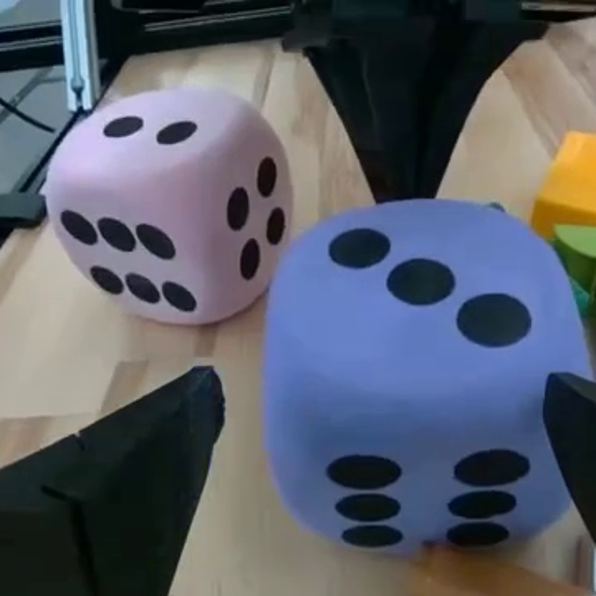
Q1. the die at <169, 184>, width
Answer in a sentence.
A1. The die at <169, 184> has a width of 10.2 centimetres.

